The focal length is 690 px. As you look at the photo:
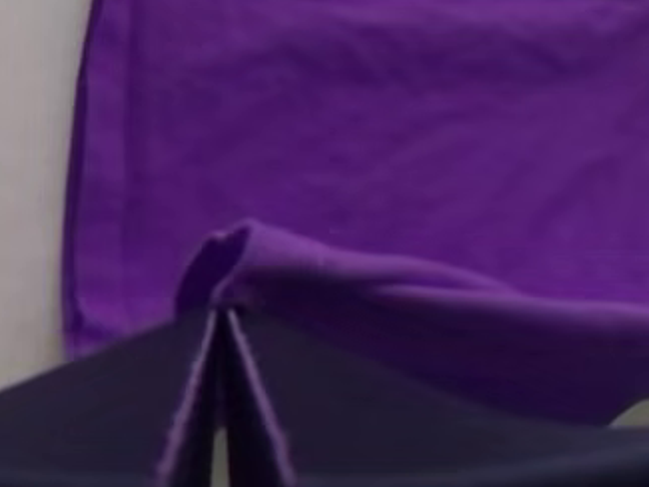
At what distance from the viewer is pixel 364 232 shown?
1.058ft

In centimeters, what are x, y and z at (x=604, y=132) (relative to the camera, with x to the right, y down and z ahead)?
(18.7, -6.7, 42.6)

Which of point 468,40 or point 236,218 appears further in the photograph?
point 468,40

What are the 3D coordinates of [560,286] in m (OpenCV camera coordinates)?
(0.136, 0.027, 0.381)

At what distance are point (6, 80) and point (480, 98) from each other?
0.249 metres

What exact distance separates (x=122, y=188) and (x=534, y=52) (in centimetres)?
26.6

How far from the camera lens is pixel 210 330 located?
3.72 inches

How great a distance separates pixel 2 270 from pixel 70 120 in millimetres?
70

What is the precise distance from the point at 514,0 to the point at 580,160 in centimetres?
10.7

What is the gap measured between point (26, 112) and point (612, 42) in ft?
1.254

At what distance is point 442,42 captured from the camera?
14.36 inches

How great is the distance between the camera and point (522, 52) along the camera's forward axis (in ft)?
1.297

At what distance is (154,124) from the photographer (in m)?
0.279

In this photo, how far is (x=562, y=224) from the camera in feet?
1.278

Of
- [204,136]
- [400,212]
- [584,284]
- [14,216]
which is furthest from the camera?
[584,284]

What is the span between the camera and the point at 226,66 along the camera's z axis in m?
0.298

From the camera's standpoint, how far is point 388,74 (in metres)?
0.344

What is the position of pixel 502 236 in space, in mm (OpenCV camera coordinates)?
(96, -2, 364)

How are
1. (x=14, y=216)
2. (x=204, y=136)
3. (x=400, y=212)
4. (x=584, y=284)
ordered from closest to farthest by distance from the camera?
1. (x=14, y=216)
2. (x=204, y=136)
3. (x=400, y=212)
4. (x=584, y=284)

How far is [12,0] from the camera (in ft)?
0.870

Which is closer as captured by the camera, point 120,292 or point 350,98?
point 120,292

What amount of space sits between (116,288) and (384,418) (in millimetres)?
219

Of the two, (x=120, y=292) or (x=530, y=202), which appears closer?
(x=120, y=292)
